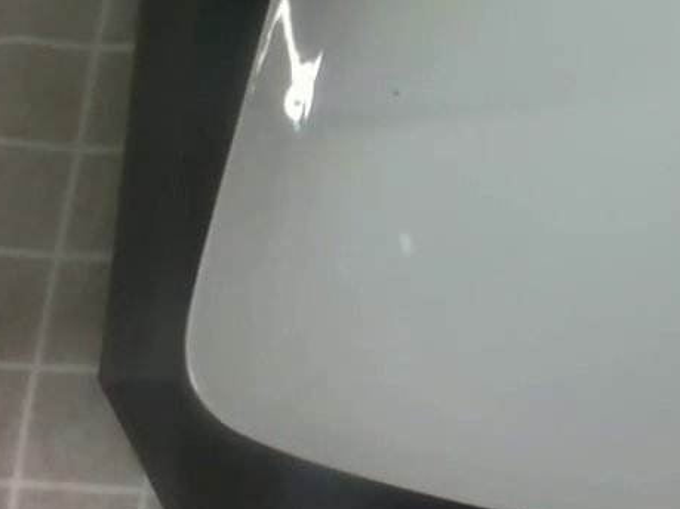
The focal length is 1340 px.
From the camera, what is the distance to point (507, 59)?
1.402 ft

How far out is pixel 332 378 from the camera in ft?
1.39

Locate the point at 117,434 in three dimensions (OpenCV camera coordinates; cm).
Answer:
(-7.2, 5.9, 46.6)

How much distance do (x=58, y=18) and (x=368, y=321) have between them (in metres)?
0.18

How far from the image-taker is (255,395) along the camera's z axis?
16.74 inches

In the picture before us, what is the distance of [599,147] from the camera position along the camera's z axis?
1.333ft

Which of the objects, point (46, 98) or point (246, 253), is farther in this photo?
point (46, 98)

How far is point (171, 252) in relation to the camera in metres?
0.45

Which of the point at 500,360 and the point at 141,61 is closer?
the point at 500,360

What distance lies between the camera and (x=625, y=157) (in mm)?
401

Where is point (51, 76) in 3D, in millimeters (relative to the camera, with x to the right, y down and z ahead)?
(-103, -65, 514)

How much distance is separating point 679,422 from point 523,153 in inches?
3.89

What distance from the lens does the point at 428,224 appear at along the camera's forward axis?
1.395 feet

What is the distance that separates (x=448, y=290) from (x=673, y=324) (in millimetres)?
72

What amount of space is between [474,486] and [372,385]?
0.05 meters

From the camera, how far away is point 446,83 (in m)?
0.43

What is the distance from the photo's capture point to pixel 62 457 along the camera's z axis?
0.47m

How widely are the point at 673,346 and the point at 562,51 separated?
103 mm

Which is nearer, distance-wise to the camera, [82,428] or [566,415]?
[566,415]

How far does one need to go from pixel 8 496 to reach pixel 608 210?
22.4cm

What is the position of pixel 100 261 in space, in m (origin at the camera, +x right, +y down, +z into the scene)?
(-0.081, 0.002, 0.485)
